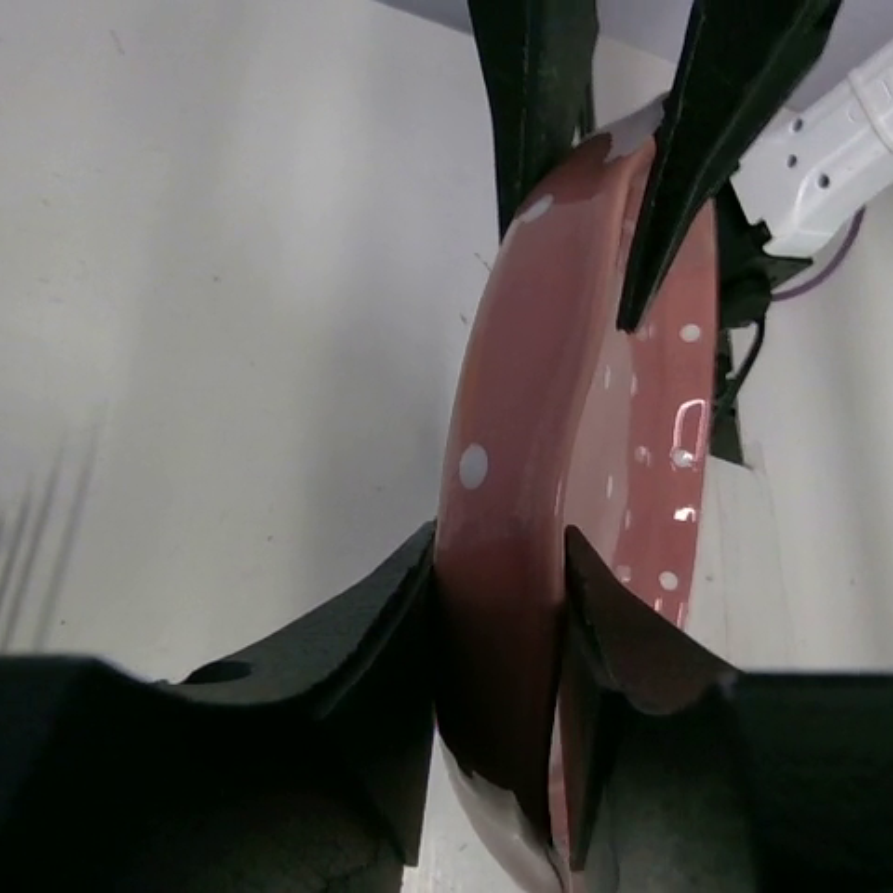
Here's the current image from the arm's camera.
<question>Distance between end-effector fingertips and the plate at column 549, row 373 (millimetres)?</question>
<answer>47</answer>
